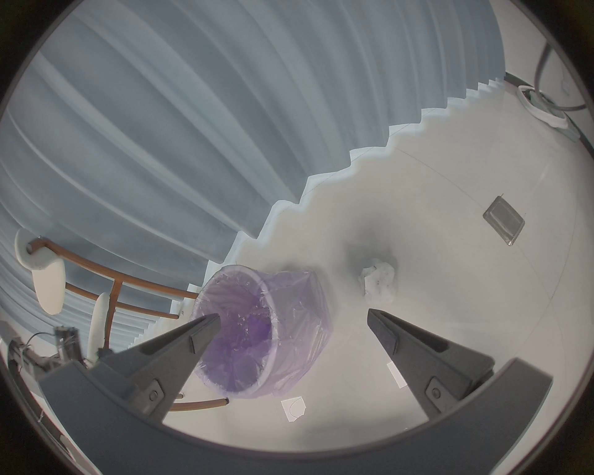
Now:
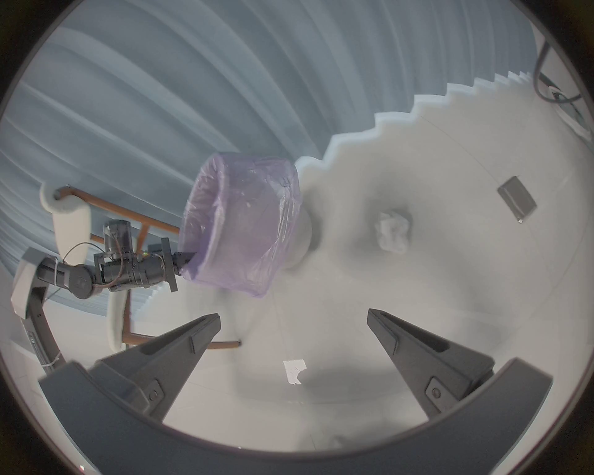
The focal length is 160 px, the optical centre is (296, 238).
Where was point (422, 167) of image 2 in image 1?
[403, 205]
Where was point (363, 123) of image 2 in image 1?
[339, 163]
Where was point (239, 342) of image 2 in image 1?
[227, 400]
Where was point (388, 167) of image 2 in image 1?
[367, 208]
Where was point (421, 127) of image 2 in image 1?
[397, 160]
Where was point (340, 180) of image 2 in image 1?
[318, 225]
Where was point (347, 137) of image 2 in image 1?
[323, 178]
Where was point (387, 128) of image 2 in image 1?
[363, 165]
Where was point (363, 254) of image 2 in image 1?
[349, 306]
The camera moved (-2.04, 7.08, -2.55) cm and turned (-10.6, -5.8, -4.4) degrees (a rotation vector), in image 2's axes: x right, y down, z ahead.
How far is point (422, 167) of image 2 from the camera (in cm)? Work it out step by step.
Match in image 1: (403, 205)
Lens distortion: too large to triangulate
Depth by eye ≈ 37.7 cm
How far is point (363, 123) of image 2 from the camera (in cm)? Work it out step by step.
Match in image 1: (339, 163)
Lens distortion: too large to triangulate
Depth by eye ≈ 48.3 cm
